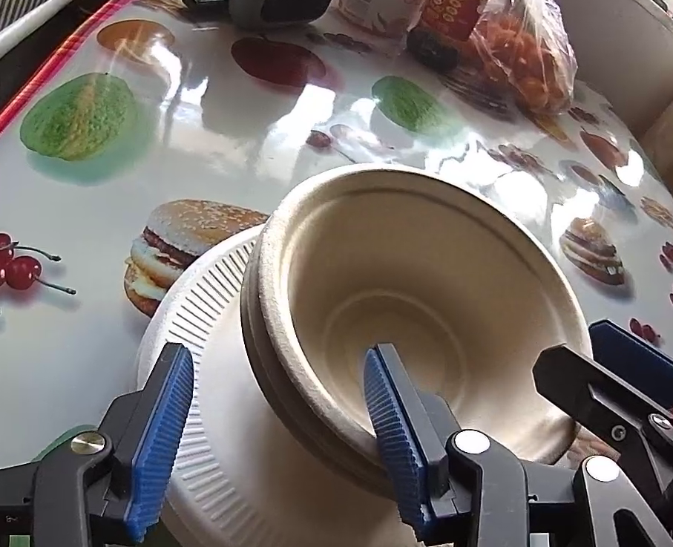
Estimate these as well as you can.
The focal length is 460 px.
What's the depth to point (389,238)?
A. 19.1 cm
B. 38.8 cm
A
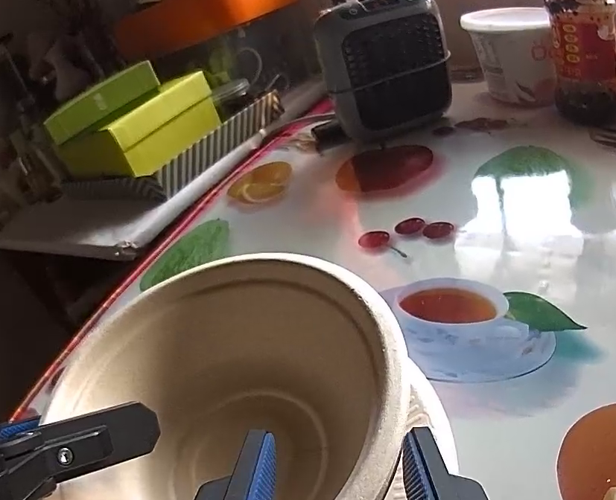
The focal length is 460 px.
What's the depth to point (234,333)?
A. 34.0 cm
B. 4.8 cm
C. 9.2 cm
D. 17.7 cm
D
